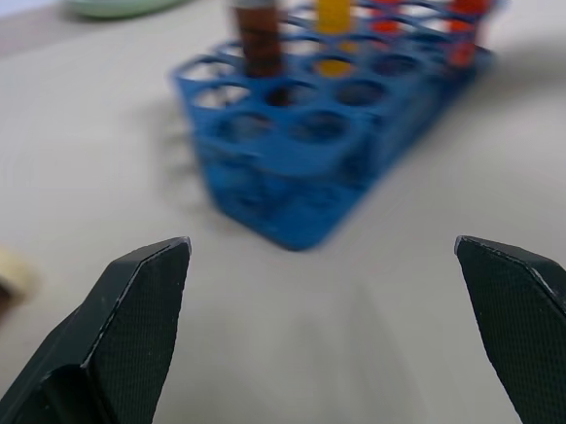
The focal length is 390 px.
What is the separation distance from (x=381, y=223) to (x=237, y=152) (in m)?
0.078

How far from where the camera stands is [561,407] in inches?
2.46

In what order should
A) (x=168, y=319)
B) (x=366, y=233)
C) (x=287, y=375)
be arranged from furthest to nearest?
(x=366, y=233) > (x=287, y=375) > (x=168, y=319)

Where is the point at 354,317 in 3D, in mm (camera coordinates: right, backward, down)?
(28, -153, 42)

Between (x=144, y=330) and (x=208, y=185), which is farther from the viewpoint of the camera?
(x=208, y=185)

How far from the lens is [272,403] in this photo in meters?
0.129

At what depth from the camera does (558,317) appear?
0.063 meters

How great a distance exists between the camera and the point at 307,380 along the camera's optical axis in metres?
0.136

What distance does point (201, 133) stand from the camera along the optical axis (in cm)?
19.8

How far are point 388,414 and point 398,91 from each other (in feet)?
0.500

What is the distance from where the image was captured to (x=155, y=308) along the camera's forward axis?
3.12 inches

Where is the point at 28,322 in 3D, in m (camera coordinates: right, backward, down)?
(-0.110, -0.166, 0.048)

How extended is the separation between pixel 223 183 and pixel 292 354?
0.342 feet

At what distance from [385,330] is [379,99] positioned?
4.87 inches

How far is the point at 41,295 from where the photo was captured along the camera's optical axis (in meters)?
0.176

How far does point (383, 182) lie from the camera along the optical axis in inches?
8.31

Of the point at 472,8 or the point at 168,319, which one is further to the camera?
the point at 472,8

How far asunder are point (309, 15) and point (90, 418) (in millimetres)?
293

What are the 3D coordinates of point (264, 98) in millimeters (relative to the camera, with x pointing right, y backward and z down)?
(-10, -209, -61)

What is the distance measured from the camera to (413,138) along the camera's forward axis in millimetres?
235

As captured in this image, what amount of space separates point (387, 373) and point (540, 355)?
0.074 meters

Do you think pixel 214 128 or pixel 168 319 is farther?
pixel 214 128

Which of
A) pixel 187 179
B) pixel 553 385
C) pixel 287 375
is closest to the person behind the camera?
pixel 553 385
